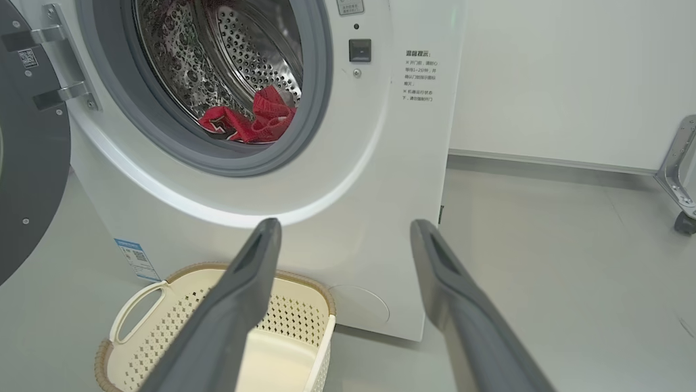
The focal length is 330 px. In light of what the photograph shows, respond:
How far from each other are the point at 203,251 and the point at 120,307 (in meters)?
0.241

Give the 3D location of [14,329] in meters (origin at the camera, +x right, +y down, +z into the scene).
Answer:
(-0.596, 0.239, 0.540)

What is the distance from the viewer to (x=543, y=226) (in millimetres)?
761

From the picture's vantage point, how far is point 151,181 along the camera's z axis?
0.459 m

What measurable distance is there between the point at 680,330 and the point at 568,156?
1.523 ft

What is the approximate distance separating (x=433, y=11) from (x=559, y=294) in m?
0.563

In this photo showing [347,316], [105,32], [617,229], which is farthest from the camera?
[617,229]

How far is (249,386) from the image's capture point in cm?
47.6

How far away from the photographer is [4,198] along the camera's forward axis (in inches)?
13.05

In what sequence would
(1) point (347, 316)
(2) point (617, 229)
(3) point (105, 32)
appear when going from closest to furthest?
1. (3) point (105, 32)
2. (1) point (347, 316)
3. (2) point (617, 229)

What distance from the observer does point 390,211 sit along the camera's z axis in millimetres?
375

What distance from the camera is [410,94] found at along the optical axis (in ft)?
0.974

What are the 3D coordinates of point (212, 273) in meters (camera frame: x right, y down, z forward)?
(-0.207, 0.117, 0.495)

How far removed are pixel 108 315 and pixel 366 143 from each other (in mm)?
566

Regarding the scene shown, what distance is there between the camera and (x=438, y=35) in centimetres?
26.6

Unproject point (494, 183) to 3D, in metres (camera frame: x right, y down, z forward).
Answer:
(0.389, -0.032, 0.907)

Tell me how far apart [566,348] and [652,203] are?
1.806 feet

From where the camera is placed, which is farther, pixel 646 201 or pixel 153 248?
pixel 646 201

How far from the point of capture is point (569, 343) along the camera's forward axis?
1.720ft

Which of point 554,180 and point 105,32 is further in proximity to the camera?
point 554,180

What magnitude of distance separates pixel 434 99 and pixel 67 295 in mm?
744

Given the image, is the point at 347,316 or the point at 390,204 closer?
the point at 390,204

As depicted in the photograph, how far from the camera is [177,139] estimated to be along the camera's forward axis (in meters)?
0.422
